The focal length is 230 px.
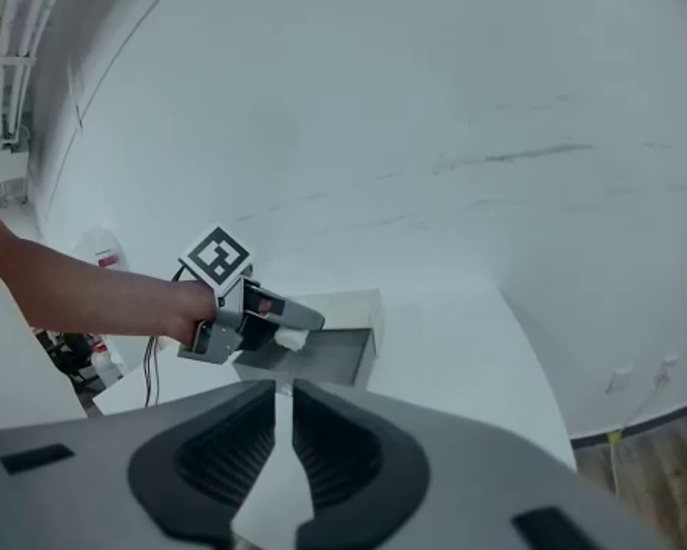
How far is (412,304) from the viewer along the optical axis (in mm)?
558

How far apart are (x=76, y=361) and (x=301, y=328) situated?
2.275 meters

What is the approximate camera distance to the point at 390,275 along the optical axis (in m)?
0.612

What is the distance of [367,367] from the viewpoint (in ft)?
1.191

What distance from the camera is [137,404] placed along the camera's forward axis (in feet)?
1.074

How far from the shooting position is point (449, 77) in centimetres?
40.5

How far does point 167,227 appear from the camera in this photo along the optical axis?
769 mm

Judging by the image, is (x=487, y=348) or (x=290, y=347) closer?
(x=290, y=347)

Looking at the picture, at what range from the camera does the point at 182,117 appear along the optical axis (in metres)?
0.568

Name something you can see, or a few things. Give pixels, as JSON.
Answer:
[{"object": "box", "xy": [338, 356]}]

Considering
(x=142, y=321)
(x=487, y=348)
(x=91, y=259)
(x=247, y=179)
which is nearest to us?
(x=142, y=321)

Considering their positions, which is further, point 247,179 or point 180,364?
point 247,179

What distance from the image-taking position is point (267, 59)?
45.7cm

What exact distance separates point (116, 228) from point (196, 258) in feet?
4.319

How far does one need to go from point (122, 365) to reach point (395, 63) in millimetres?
1805

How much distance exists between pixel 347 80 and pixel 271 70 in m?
0.211

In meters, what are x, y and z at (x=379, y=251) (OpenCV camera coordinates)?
(0.092, -0.058, 0.597)

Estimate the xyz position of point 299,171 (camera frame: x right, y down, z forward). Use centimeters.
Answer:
(-10.6, -26.9, 56.6)
